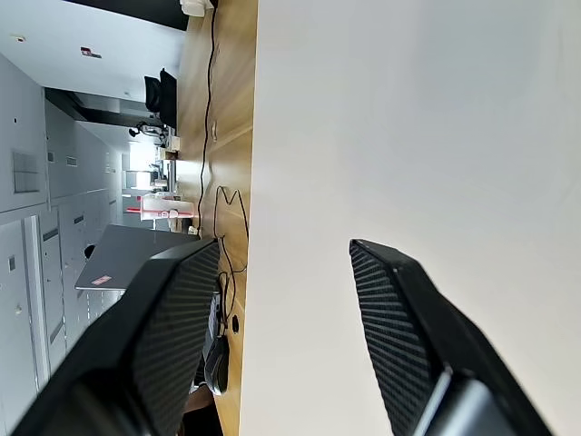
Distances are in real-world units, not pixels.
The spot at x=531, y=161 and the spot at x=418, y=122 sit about 5.6 cm from each other.
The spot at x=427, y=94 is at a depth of 13.2 cm.
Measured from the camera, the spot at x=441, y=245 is 12.5 cm away.
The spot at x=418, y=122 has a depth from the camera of 13.7 cm.
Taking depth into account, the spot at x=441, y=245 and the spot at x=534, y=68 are 7.2 cm apart.
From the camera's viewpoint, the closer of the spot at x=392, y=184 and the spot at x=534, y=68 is the spot at x=534, y=68.
